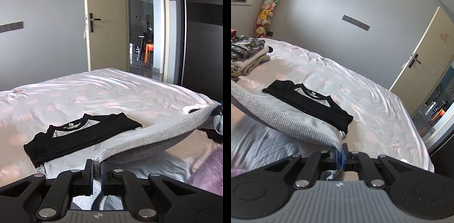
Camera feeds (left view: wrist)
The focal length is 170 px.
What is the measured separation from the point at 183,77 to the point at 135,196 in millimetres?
2151

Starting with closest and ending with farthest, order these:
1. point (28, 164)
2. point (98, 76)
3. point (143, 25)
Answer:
1. point (28, 164)
2. point (98, 76)
3. point (143, 25)

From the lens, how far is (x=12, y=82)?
1.651 meters

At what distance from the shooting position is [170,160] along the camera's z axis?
18.51 inches

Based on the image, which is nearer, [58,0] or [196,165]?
[196,165]

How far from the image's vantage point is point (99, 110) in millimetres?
757

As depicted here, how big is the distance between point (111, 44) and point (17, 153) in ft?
6.668

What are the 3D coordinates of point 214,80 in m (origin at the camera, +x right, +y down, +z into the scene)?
(1.165, -0.360, 1.633)

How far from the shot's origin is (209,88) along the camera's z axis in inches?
67.48

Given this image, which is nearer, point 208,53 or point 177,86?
point 177,86

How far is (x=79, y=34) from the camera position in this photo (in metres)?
1.928

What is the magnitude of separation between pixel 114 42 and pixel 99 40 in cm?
27.6

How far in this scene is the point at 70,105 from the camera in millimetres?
804

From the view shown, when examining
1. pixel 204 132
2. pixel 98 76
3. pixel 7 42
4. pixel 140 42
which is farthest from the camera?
pixel 140 42

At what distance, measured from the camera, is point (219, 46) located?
1.451 metres

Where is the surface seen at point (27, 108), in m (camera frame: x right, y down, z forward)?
(-0.424, -0.021, 0.783)

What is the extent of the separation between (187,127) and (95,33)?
2032 mm

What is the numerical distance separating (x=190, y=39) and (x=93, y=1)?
123.1 cm

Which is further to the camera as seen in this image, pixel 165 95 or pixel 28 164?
pixel 165 95

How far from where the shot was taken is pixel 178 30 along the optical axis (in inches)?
69.13

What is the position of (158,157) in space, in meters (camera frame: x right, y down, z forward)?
(0.142, 0.136, 0.481)

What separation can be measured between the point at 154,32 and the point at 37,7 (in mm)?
2370

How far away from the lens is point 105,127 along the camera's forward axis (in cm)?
61.0
